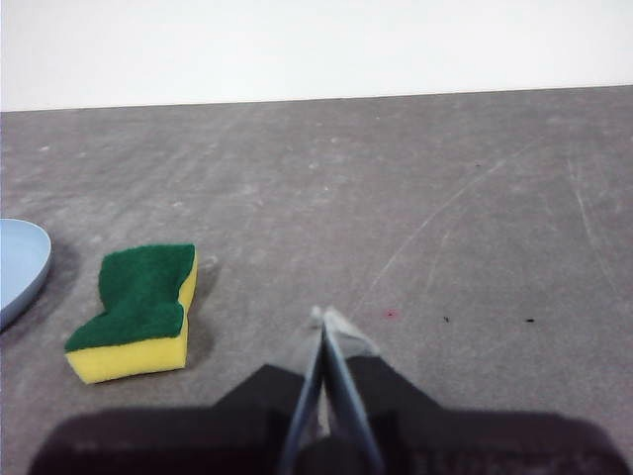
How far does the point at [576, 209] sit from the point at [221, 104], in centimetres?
60.4 cm.
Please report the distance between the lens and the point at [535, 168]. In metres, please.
0.481 m.
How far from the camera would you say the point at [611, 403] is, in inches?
9.4 in.
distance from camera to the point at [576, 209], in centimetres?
40.5 cm.
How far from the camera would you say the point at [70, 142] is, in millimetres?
670 mm.
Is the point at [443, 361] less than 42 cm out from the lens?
Yes.
